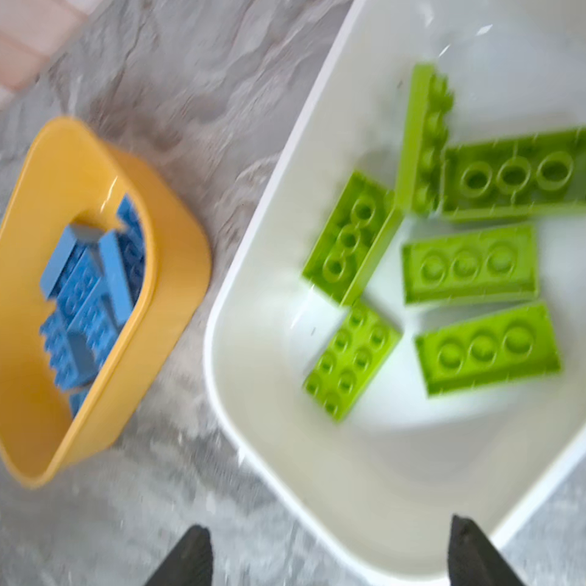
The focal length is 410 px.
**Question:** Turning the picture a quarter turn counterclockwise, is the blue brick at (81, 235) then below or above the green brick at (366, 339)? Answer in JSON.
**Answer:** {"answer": "below"}

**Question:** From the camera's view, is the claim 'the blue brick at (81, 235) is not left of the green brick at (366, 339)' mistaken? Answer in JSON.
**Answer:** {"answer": "yes"}

